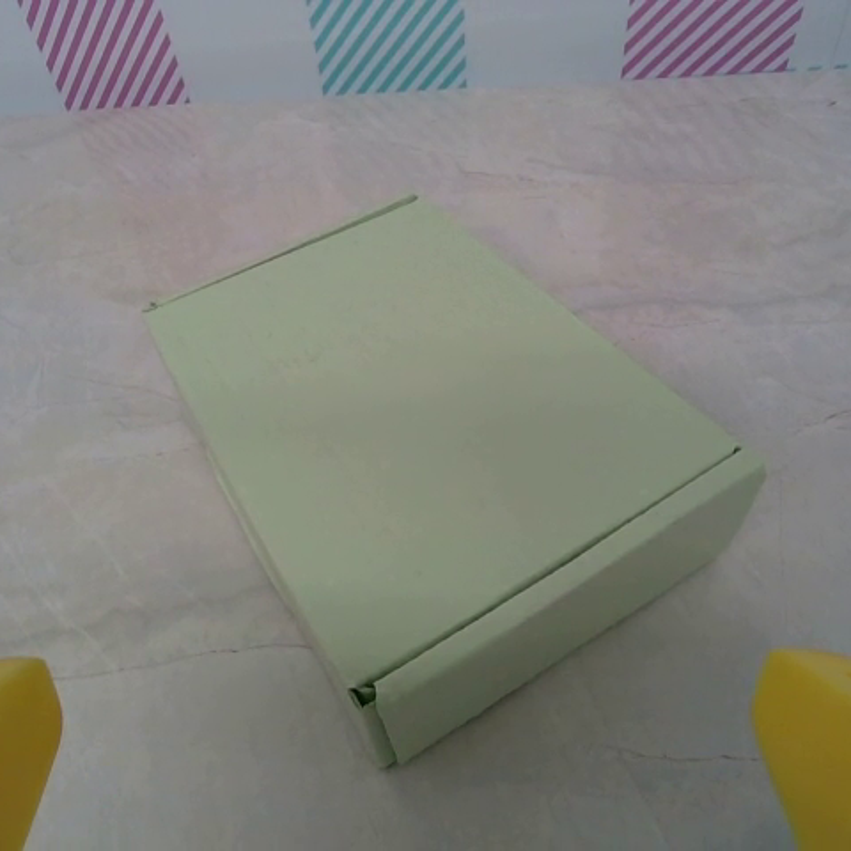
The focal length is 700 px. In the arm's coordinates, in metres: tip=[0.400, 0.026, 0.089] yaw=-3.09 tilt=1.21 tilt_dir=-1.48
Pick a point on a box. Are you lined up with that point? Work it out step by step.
Box: at (465, 486)
Spot straight below the gripper: (437, 836)
Gap right in the image ≈ 0.011 m
Gap up in the image ≈ 0.061 m
Image right, in the arm's axes = (cos(yaw), sin(yaw)) = (cos(-3.09), sin(-3.09)) = (-0.999, -0.052)
Image up, in the arm's axes = (-sin(yaw), cos(yaw)) = (0.052, -0.999)
Move = gap right × image right + gap up × image up = 0.011 × (-0.999, -0.052) + 0.061 × (0.052, -0.999) = (-0.008, -0.062) m
Goal = tip + move = (0.400, 0.026) + (-0.008, -0.062) = (0.392, -0.036) m
Distance to move = √((-0.008)² + (-0.062)²) = 0.063 m
Lined up (within 0.02 m)? 0.063 ≥ 0.02, so no
